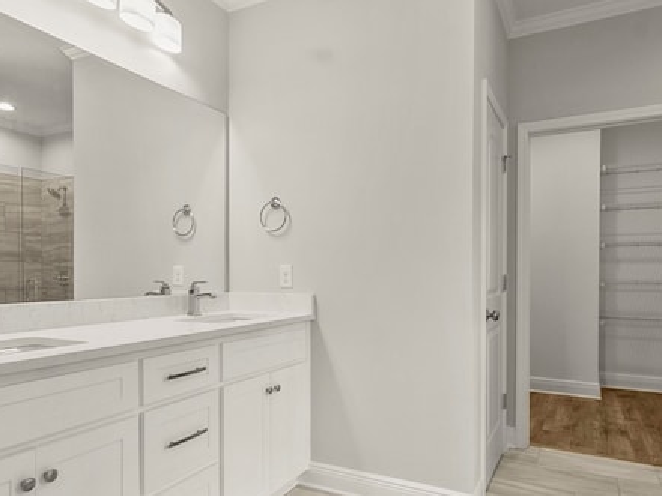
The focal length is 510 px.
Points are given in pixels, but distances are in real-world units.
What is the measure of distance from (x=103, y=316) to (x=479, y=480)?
69.9 inches

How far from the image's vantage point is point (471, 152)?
7.24ft

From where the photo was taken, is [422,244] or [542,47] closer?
[422,244]

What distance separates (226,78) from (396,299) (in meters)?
1.55

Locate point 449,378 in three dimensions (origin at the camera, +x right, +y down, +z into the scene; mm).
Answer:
(516, 568, 2241)

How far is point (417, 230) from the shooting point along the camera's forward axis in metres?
2.32

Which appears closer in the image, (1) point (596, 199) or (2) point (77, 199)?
(2) point (77, 199)

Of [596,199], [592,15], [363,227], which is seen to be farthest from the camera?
[596,199]

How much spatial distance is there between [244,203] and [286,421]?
3.79 feet

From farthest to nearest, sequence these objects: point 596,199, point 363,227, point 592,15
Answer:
1. point 596,199
2. point 592,15
3. point 363,227

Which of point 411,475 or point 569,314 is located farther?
point 569,314

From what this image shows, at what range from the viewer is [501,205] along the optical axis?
292 centimetres

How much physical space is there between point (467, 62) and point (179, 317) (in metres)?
1.77

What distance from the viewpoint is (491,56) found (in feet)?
8.64

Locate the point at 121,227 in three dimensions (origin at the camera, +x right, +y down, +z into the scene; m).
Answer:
(-0.93, -0.09, 2.26)

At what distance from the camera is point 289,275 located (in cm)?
263

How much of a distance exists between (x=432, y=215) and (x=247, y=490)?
139cm

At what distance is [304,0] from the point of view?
8.62 ft

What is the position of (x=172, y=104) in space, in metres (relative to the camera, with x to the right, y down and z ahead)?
(-0.78, -0.71, 2.51)

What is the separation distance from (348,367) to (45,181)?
60.5 inches

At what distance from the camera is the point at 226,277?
2794 millimetres

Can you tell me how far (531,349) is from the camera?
453cm

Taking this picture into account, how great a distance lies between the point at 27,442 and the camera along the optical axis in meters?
1.29
